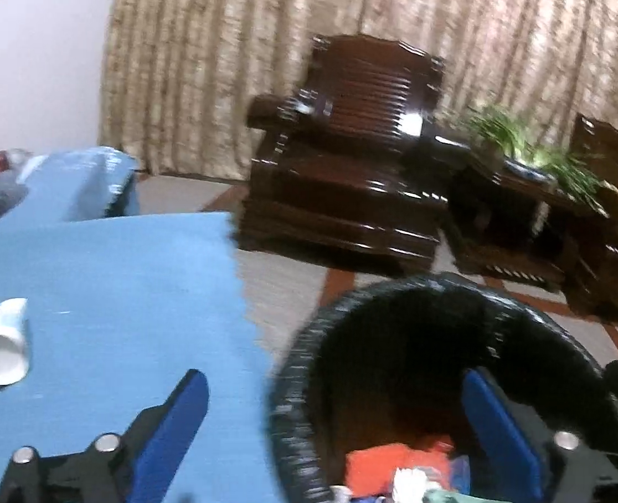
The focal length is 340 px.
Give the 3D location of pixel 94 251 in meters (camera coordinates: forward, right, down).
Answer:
(0.374, -0.277, -0.005)

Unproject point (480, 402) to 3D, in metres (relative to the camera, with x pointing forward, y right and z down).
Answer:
(0.090, 0.054, 0.047)

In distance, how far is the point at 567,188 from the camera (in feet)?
4.14

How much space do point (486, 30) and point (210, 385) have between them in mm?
2032

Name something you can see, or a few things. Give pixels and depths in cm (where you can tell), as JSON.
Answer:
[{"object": "blue table", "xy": [87, 298], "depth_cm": 30.8}, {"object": "black-lined trash bin", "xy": [303, 481], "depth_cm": 16.2}, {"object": "white paper cup", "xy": [4, 348]}, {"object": "white crumpled tissue", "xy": [411, 501], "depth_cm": 31.6}]

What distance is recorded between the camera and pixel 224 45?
176.6cm

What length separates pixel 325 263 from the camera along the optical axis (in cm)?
137.1

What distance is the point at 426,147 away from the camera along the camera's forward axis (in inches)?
46.67

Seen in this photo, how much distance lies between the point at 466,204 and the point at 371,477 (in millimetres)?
1444

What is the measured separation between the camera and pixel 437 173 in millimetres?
1170

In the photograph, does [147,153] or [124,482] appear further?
[147,153]

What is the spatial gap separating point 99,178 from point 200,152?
1.45m

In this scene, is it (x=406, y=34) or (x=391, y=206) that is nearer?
(x=391, y=206)

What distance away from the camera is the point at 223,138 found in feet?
6.70

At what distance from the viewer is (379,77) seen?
156.1 centimetres

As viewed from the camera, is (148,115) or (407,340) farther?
(148,115)

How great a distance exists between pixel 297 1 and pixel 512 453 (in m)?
2.11

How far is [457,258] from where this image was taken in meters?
1.49
